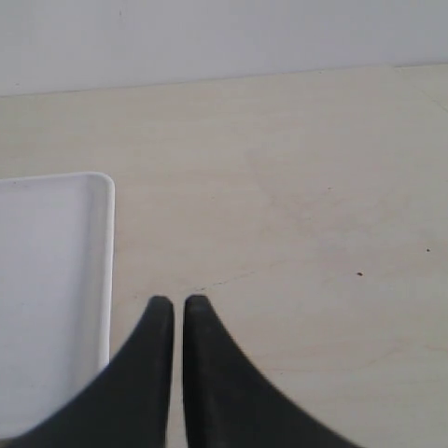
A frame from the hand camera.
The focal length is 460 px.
Along the direction of approach, how far does the tray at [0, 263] lie ahead of the tips in inches? 9.2 in forward.
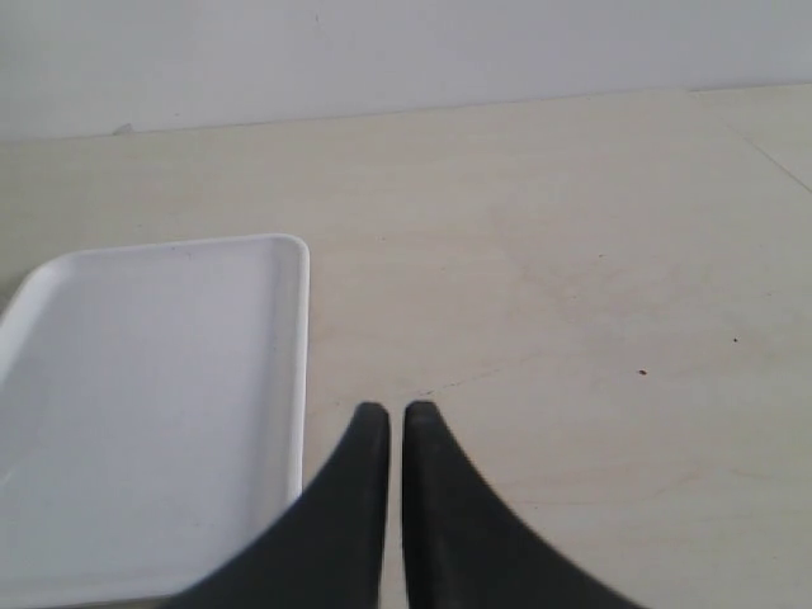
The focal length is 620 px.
Along the direction of approach, how far does the tray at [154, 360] lie ahead of the tips in inches? 9.1 in forward.
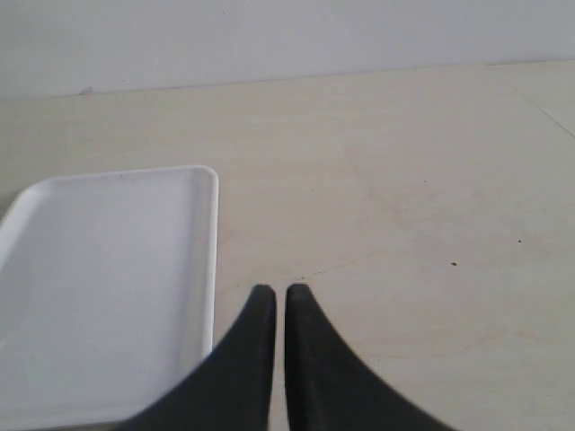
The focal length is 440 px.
Along the direction of approach, how far does the tray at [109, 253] lie ahead of the tips in inches? 9.2 in forward.
